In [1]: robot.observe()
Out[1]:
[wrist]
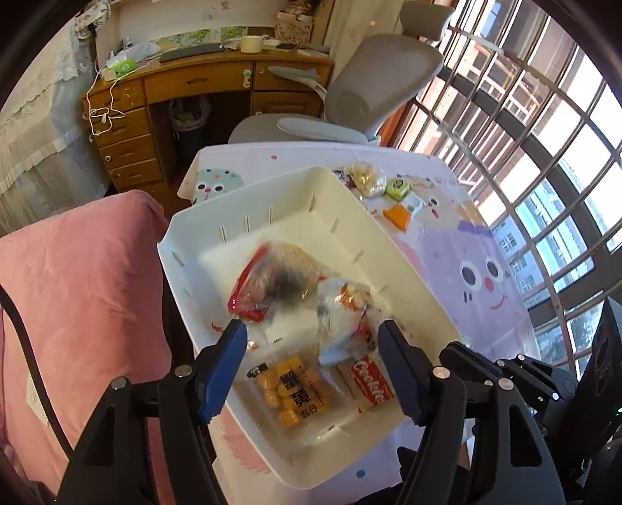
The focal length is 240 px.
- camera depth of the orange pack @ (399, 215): 0.41m
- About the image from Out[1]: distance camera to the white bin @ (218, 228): 0.31m
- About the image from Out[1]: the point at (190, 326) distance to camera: 0.20m
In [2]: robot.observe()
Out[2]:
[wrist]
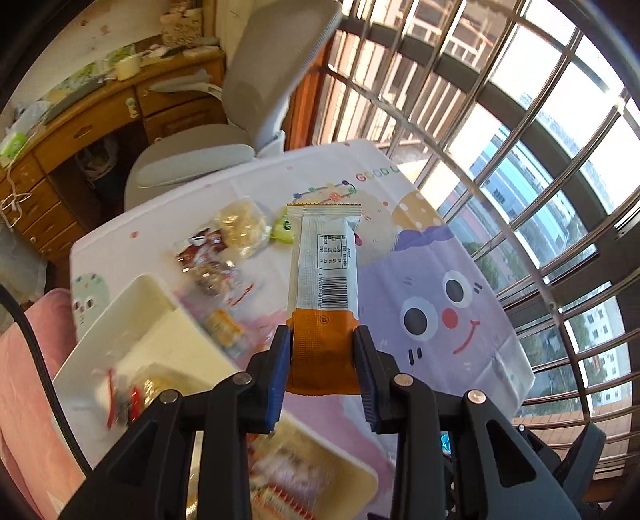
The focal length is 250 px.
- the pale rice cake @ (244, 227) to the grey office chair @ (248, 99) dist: 0.49m
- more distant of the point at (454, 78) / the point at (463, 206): the point at (463, 206)
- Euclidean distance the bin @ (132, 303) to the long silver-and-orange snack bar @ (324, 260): 0.22m
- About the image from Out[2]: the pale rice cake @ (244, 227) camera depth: 0.32m
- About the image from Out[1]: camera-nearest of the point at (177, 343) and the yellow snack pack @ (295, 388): the yellow snack pack @ (295, 388)
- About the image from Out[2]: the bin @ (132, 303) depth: 0.22m
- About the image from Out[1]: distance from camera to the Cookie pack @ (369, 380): 0.24m
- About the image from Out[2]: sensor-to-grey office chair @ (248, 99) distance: 0.55m
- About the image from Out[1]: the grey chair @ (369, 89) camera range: 0.63m
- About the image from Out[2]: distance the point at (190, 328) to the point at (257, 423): 0.26m
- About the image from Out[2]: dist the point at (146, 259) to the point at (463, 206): 0.63m
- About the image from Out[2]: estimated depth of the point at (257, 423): 0.06m
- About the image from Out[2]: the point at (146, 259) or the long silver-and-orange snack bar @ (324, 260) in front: the long silver-and-orange snack bar @ (324, 260)
